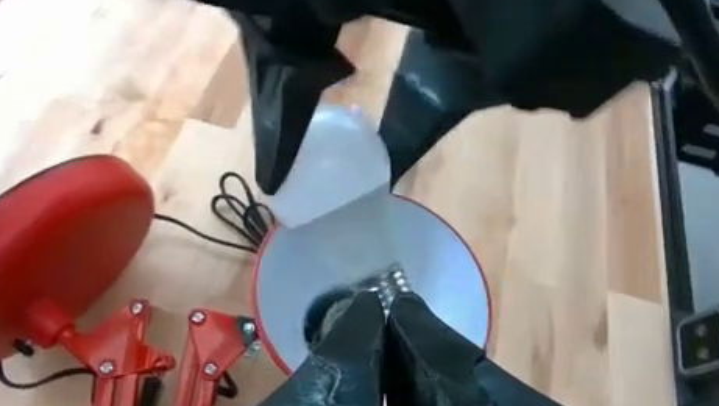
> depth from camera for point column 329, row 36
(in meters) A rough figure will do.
Point column 329, row 36 sits 0.17m from the camera.
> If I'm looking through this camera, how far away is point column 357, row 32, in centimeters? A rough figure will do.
The z-distance from the camera to point column 357, row 32 is 58cm.
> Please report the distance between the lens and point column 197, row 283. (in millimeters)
The distance from the camera to point column 197, row 283 is 390mm.
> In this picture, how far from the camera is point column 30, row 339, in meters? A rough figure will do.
Point column 30, row 339 sits 0.29m from the camera.
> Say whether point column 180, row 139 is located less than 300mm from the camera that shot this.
no
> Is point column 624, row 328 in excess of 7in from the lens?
yes
